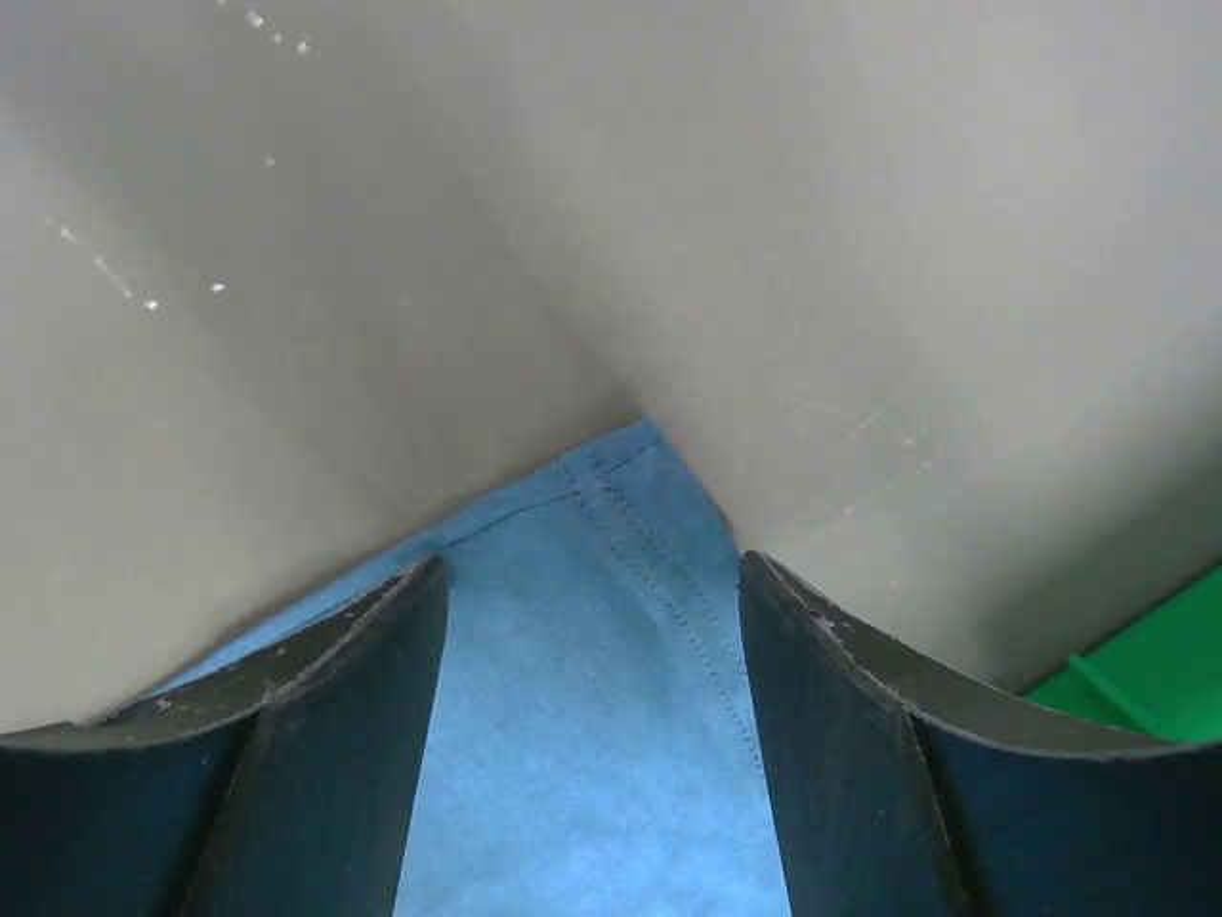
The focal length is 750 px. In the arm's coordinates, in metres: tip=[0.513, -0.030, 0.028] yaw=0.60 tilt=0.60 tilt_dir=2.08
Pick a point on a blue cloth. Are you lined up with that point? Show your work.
Blue cloth: at (592, 778)
Spot straight below the gripper: (591, 559)
Offset right in the image ≈ 0.001 m
Offset up in the image ≈ -0.055 m
Image right, in the arm's axes = (cos(yaw), sin(yaw)) = (cos(0.60), sin(0.60)) = (0.825, 0.565)
Image up, in the arm's axes = (-sin(yaw), cos(yaw)) = (-0.565, 0.825)
Move = offset right · image right + offset up · image up = 0.001 · (0.825, 0.565) + (-0.055) · (-0.565, 0.825) = (0.032, -0.045) m
Target = tip + move = (0.513, -0.030) + (0.032, -0.045) = (0.545, -0.075) m
Length of the move = √(0.032² + (-0.045)²) = 0.055 m
Lined up (within 0.02 m)? 0.055 ≥ 0.02, so no
